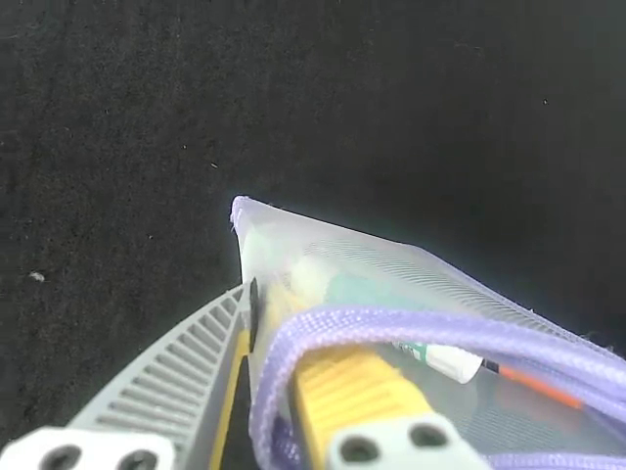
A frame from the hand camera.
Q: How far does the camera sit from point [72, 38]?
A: About 10 in.
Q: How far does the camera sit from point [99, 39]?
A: About 10 in.
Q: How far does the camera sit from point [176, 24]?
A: About 11 in.
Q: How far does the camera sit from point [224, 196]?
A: About 11 in.
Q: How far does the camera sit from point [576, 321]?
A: About 13 in.
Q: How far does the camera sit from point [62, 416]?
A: About 10 in.
